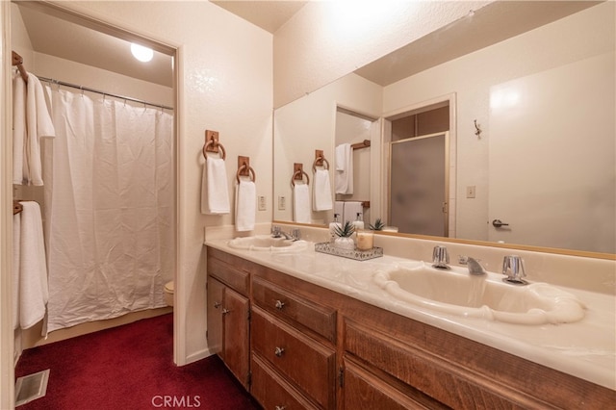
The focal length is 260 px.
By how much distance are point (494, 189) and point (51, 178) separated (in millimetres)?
2829

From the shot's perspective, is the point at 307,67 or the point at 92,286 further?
the point at 92,286

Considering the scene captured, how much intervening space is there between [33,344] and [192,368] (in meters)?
1.29

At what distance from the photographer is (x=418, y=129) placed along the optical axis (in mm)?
1223

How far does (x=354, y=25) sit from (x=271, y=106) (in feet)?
2.75

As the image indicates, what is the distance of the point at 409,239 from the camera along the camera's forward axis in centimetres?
120

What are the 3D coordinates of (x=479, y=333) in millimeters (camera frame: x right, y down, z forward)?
(341, 255, 513)

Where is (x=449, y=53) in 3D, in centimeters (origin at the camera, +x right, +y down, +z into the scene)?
(62, -66, 112)

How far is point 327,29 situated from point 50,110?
2126mm

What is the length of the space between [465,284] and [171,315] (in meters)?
2.56

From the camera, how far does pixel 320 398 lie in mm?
889

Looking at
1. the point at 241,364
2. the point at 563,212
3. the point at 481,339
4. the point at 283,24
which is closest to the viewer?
the point at 481,339

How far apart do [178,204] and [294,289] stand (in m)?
1.02

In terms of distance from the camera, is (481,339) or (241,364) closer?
(481,339)

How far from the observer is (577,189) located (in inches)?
33.0

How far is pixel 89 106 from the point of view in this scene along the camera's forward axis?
2.11 m

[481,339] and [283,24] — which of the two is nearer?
[481,339]

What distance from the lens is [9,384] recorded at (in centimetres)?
111

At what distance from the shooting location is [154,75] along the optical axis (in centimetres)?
252

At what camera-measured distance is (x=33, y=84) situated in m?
1.41

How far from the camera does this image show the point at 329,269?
39.3 inches

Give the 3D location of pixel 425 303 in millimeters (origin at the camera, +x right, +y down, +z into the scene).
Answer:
(290, 242, 635)

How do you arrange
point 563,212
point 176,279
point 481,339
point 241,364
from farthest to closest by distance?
1. point 176,279
2. point 241,364
3. point 563,212
4. point 481,339
